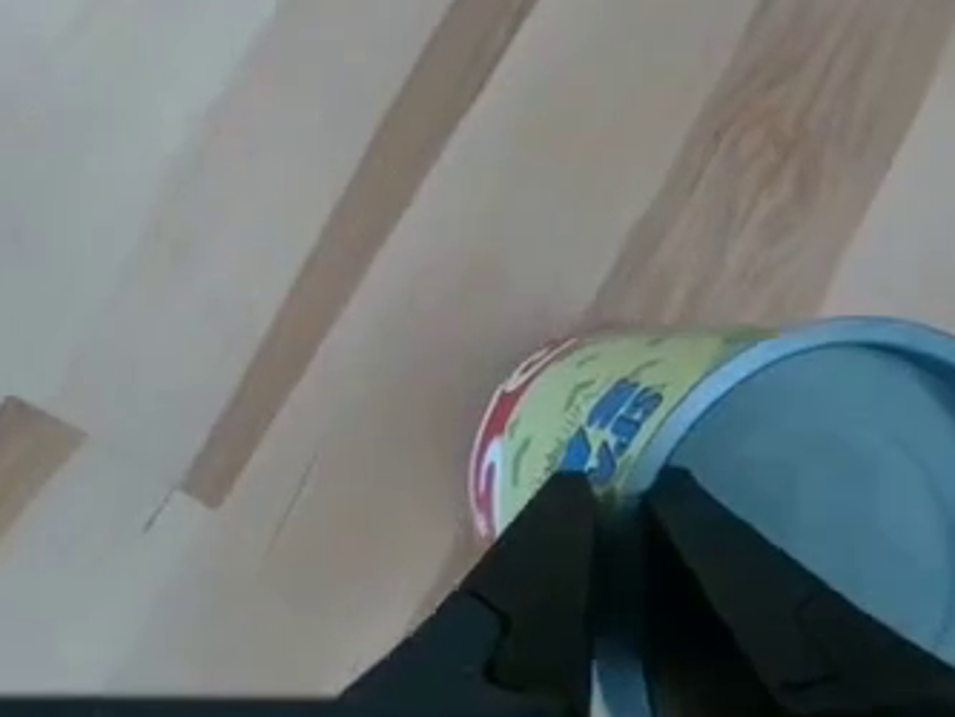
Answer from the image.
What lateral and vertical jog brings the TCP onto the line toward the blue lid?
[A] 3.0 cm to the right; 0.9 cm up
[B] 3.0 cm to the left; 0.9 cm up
A
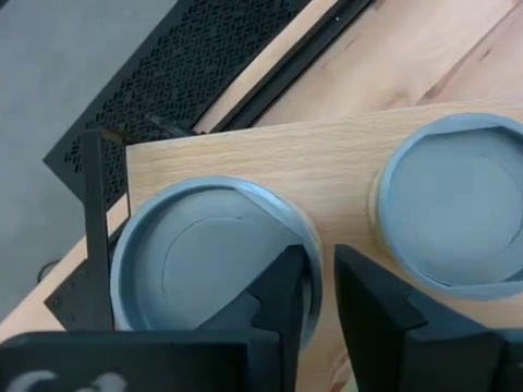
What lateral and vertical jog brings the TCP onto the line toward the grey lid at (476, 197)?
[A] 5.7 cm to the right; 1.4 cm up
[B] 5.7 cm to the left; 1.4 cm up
A
